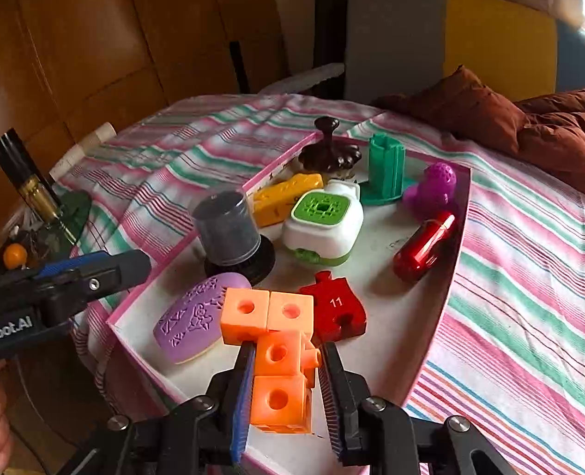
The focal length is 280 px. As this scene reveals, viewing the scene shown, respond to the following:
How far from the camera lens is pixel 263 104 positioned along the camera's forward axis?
0.553m

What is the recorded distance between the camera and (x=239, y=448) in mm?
61

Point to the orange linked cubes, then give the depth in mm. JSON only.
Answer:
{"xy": [280, 358], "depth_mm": 106}

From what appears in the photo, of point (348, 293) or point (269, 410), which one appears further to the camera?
point (348, 293)

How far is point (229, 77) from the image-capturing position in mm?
1135

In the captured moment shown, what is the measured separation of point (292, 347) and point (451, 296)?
5.47 inches

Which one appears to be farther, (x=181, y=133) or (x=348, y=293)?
(x=181, y=133)

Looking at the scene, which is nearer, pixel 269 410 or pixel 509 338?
pixel 269 410

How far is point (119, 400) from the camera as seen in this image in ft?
0.537

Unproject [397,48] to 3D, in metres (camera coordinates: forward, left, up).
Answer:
(0.783, -0.361, 0.674)

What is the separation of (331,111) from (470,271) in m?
0.382

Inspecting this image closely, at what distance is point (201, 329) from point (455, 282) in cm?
18.3

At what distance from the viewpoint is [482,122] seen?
32.1 centimetres

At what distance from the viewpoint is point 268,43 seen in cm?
121.9

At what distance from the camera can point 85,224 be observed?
345 millimetres

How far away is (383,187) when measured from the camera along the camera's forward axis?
0.250 meters

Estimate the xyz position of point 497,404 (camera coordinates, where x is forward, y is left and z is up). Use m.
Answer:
(0.118, -0.128, -0.097)

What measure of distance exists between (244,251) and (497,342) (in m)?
0.191
